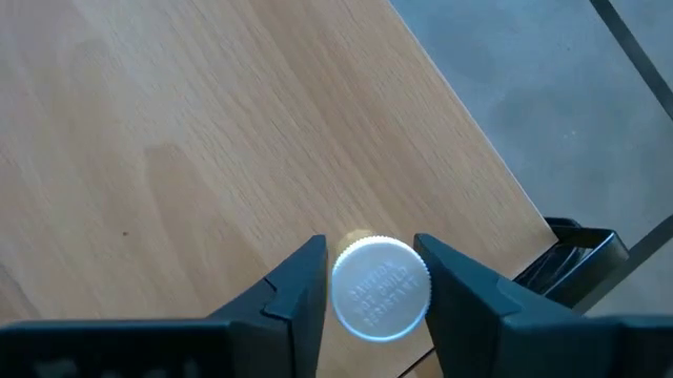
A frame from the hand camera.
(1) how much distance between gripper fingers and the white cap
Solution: 24 mm
